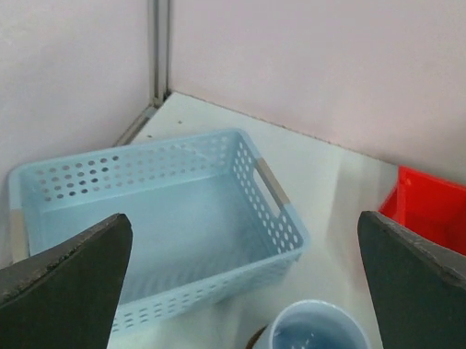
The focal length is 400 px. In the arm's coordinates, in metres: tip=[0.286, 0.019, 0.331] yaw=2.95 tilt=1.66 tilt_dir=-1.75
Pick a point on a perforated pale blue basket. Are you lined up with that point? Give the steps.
Perforated pale blue basket: pixel (221, 238)
Spot straight below the gripper: below the picture
Error right in the picture ~ 0.015 m
Error up in the picture ~ 0.224 m
Picture right, in the arm's axes = (cos(yaw), sin(yaw)) = (cos(2.95), sin(2.95)) = (-0.982, 0.190)
Picture up, in the arm's axes = (-sin(yaw), cos(yaw)) = (-0.190, -0.982)
Move = error right * picture right + error up * picture up = 0.015 * (-0.982, 0.190) + 0.224 * (-0.190, -0.982) = (-0.057, -0.217) m
Goal = tip + move = (0.286, 0.019) + (-0.057, -0.217) = (0.229, -0.198) m
Distance to move = sqrt((-0.057)**2 + (-0.217)**2) = 0.224 m
Lined up (within 0.02 m)? 0.224 >= 0.02, so no
